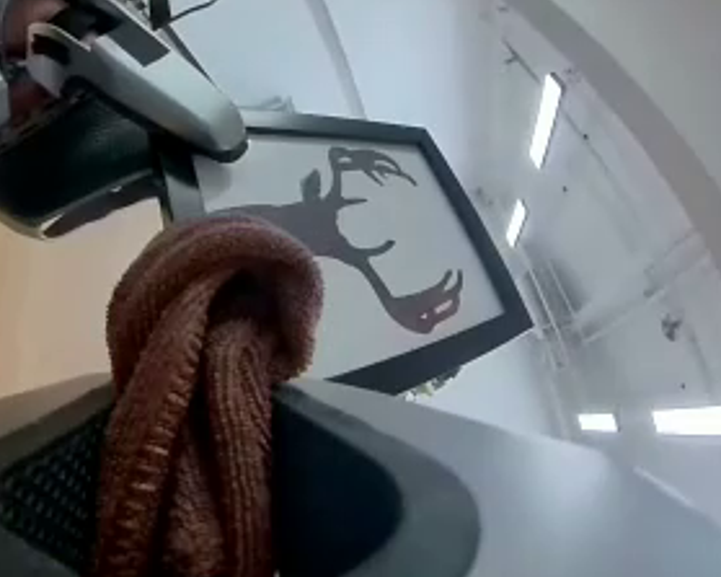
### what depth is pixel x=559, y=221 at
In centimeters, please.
approximately 545.3 centimeters

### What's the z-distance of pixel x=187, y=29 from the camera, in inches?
approximately 126.1 inches

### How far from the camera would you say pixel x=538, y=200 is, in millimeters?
approximately 5738 millimeters

